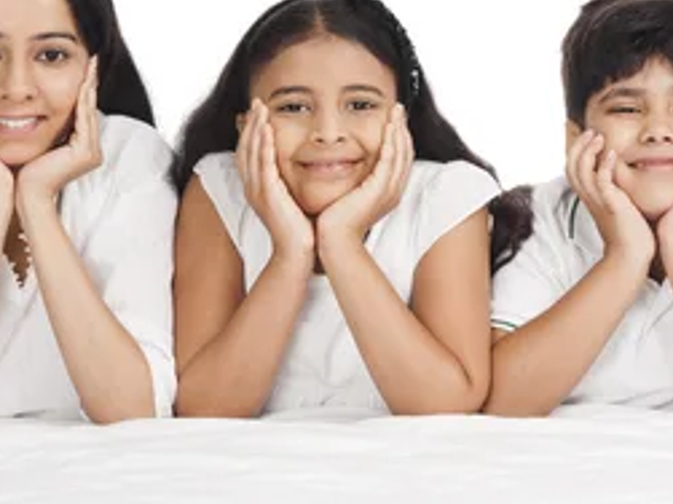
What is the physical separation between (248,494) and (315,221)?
0.81 m

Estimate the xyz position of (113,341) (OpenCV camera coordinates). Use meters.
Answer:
(-0.35, 0.14, 3.24)

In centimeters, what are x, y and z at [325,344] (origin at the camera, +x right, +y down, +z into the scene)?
(-2, 16, 346)

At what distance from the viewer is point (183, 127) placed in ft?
11.9

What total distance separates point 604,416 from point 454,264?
0.35 meters

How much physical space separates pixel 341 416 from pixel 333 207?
355 millimetres

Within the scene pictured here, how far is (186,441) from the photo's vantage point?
3.04 metres

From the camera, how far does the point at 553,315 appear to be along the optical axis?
326 cm

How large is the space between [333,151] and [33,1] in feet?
1.82

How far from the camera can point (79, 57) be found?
3456 millimetres

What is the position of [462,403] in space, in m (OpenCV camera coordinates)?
(0.20, 0.24, 3.25)

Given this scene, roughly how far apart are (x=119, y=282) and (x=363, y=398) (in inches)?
17.7

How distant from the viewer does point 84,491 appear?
2735mm

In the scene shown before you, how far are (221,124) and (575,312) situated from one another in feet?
2.49

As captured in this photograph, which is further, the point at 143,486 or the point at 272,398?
the point at 272,398

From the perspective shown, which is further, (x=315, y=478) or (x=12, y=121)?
(x=12, y=121)

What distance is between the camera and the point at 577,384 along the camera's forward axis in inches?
134

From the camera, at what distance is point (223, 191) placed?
3502 mm

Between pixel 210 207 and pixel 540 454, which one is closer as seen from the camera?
pixel 540 454

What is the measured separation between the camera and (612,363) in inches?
134

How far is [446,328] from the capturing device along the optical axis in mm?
3299
